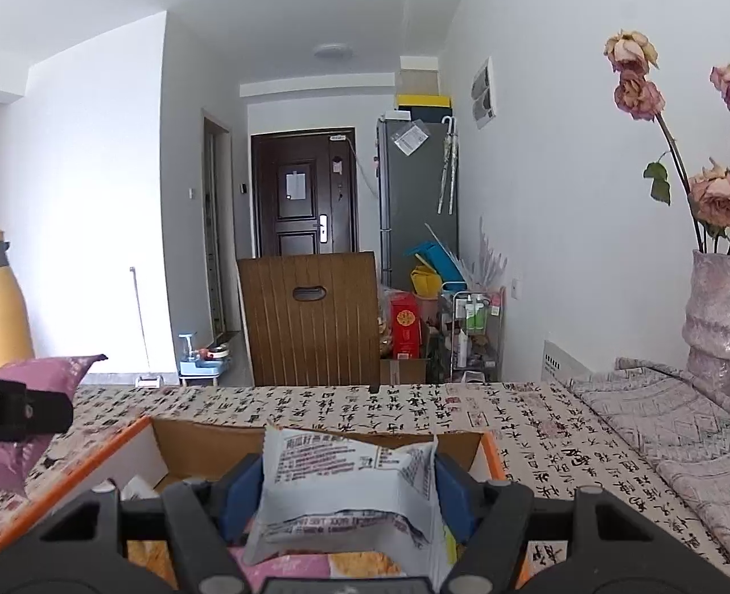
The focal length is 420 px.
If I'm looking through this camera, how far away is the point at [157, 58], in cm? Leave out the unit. 228.1
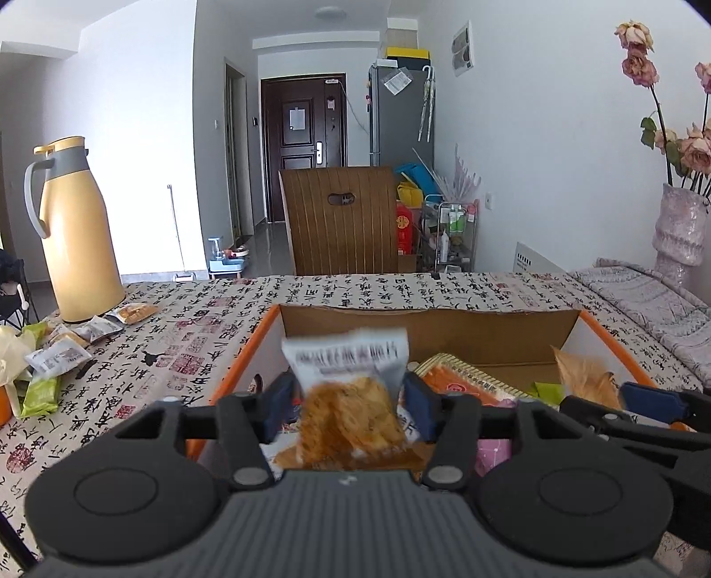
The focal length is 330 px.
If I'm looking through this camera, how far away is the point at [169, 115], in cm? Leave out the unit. 202.1
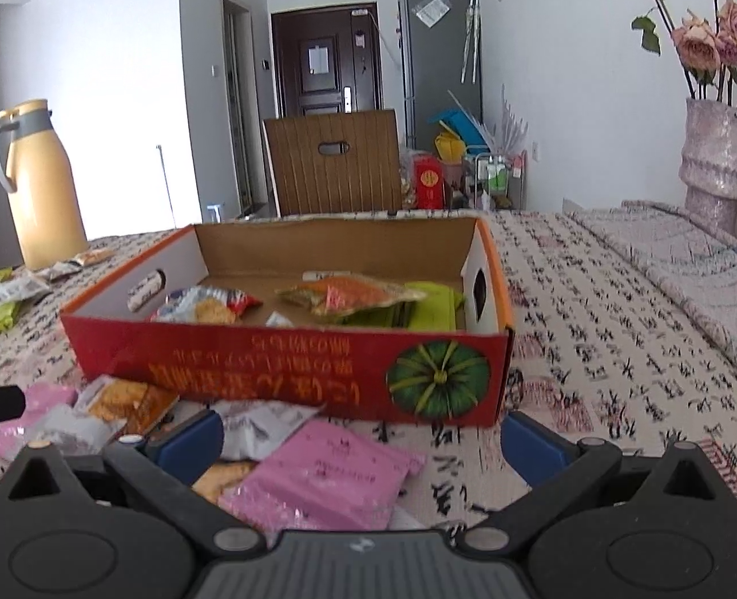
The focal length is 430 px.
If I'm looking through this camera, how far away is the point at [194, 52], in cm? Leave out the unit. 238.6
